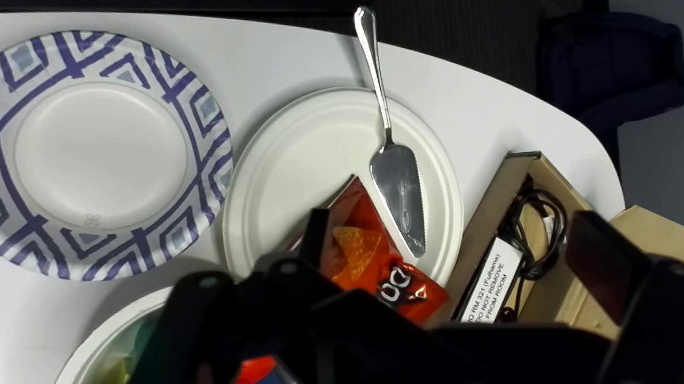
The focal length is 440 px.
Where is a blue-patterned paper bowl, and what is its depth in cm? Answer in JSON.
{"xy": [102, 150], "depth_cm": 29.2}
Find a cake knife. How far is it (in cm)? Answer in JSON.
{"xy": [398, 192], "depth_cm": 39.3}
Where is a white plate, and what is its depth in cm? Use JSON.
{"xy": [289, 162], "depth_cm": 34.6}
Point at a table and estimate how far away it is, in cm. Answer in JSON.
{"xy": [477, 114], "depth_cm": 45.3}
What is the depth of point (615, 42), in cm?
136.6
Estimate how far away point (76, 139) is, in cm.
28.6
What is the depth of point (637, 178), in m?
1.48
